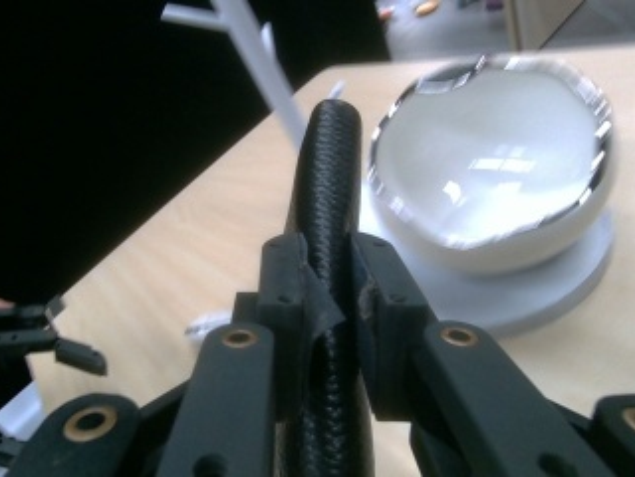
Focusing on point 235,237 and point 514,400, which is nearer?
point 514,400

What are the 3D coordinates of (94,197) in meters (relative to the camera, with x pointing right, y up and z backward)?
(-0.536, 0.098, -0.990)

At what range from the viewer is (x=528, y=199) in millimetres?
246

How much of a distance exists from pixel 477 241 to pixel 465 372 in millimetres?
180

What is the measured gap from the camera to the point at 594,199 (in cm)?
22.5

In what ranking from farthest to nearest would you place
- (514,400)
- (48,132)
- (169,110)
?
(169,110)
(48,132)
(514,400)

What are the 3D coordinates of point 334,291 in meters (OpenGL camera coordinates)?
(0.004, -0.012, -0.100)

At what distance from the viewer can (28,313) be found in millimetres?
300

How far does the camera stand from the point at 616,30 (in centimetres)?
160.9

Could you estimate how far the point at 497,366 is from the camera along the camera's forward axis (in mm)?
66

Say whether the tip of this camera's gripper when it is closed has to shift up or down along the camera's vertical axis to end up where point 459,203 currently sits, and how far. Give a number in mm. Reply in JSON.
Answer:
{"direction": "up", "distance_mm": 29}

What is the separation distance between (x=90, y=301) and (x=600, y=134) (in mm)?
507

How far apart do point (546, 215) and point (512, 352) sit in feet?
0.27

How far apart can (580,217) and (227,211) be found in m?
0.37

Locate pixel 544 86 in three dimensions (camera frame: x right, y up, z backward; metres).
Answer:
(0.125, 0.084, -0.249)

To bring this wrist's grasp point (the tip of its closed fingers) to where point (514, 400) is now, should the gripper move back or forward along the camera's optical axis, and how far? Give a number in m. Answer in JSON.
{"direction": "back", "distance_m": 0.053}

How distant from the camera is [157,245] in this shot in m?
0.52

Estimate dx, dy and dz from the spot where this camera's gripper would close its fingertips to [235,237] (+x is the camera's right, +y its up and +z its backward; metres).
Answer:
(-0.089, 0.010, -0.348)

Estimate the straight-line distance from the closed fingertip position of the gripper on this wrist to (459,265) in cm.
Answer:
15.9

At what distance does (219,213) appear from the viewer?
51.2 centimetres

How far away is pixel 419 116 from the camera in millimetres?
276

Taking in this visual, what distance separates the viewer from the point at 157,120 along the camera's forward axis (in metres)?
1.04

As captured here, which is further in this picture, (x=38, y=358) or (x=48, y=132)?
(x=48, y=132)

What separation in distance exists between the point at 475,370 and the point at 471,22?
2.45 metres

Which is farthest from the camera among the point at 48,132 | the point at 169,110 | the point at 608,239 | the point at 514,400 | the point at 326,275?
the point at 169,110

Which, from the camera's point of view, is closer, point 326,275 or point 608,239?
point 326,275

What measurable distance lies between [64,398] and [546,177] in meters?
0.43
